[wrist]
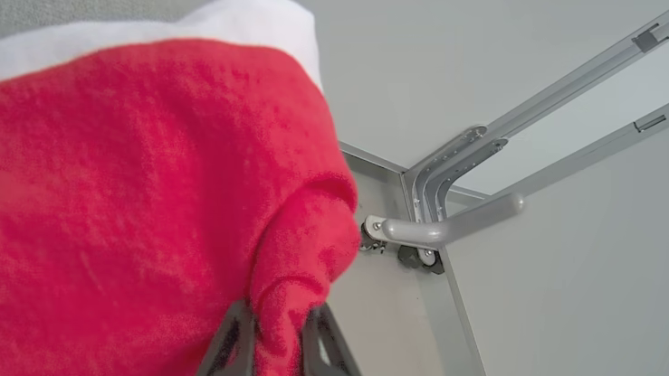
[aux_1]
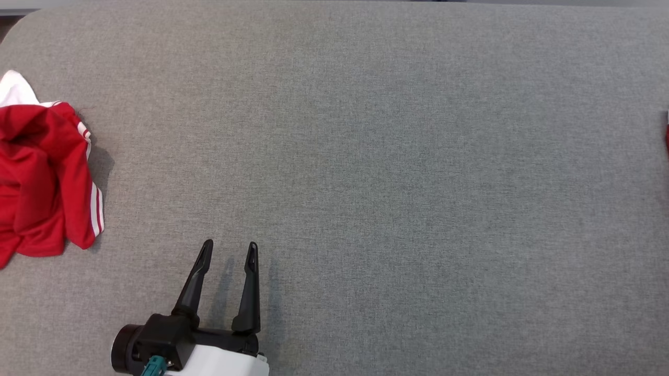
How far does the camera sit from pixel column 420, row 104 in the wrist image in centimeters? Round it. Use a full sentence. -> Judging by eye, pixel column 420, row 104 in the wrist image is 71 centimetres from the camera.
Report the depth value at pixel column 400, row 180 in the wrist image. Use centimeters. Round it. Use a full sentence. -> The z-distance from the camera to pixel column 400, row 180 in the wrist image is 93 centimetres.
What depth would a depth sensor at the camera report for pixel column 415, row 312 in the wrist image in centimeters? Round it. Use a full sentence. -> From where the picture was taken, pixel column 415, row 312 in the wrist image is about 80 centimetres away.
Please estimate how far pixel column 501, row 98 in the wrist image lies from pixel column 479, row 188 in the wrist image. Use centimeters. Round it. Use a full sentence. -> Pixel column 479, row 188 in the wrist image lies at a distance from pixel column 501, row 98 in the wrist image of about 28 centimetres.
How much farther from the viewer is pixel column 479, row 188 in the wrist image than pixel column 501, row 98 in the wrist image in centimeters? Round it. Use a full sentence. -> The front-to-back separation from pixel column 501, row 98 in the wrist image back to pixel column 479, row 188 in the wrist image is 23 centimetres.
